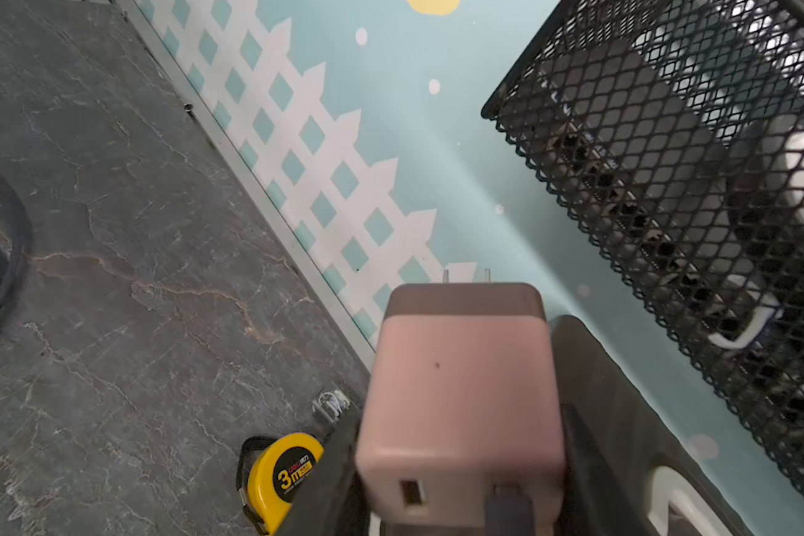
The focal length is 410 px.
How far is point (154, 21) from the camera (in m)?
0.538
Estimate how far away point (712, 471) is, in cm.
31.7
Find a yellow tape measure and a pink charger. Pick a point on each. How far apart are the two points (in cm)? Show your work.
Yellow tape measure: pixel (288, 458), depth ≈ 31.6 cm
Pink charger: pixel (460, 430), depth ≈ 7.8 cm
Offset across the image ≈ 18.6 cm
Depth offset = 31.6 - 7.8 = 23.8 cm
Total distance = √(offset across the image² + depth offset²) = √(18.6² + 23.8²) = 30.2 cm
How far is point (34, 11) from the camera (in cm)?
42.6
